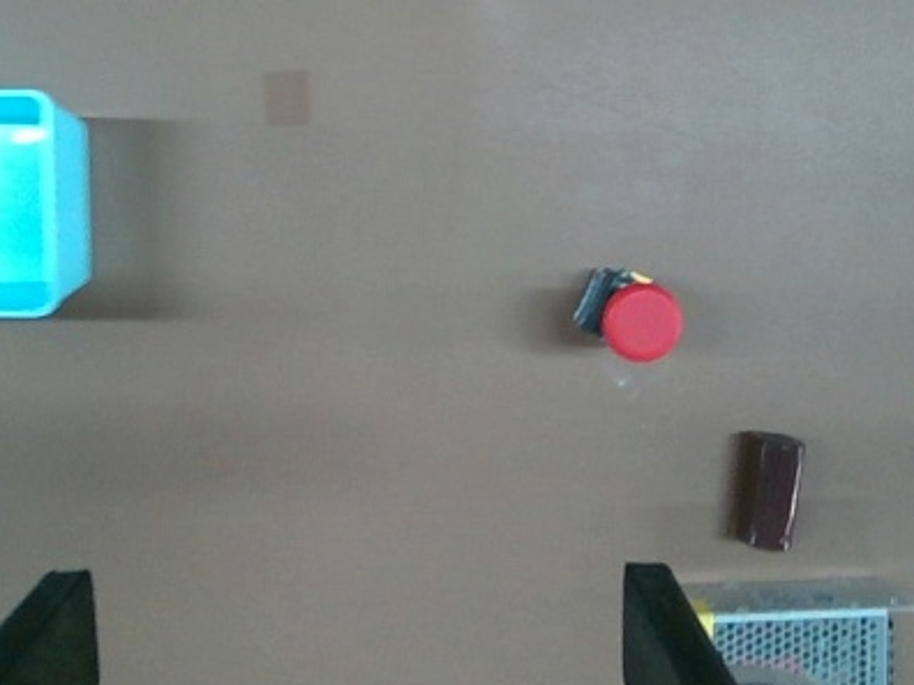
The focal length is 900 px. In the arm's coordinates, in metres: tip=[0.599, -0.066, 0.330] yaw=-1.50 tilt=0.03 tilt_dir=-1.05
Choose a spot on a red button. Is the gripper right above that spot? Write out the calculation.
Red button: pixel (640, 314)
Going straight down, the gripper lands at: (389, 315)
Error right in the picture ≈ 0.122 m
Error up in the picture ≈ 0.007 m
Picture right, in the arm's axes = (cos(yaw), sin(yaw)) = (cos(-1.50), sin(-1.50)) = (0.071, -0.997)
Picture up, in the arm's axes = (-sin(yaw), cos(yaw)) = (0.997, 0.071)
Move = error right · picture right + error up · picture up = 0.122 · (0.071, -0.997) + 0.007 · (0.997, 0.071) = (0.016, -0.121) m
Target = tip + move = (0.599, -0.066) + (0.016, -0.121) = (0.615, -0.187) m
Distance to move = √(0.016² + (-0.121)²) = 0.122 m
Lined up (within 0.02 m)? 0.122 ≥ 0.02, so no
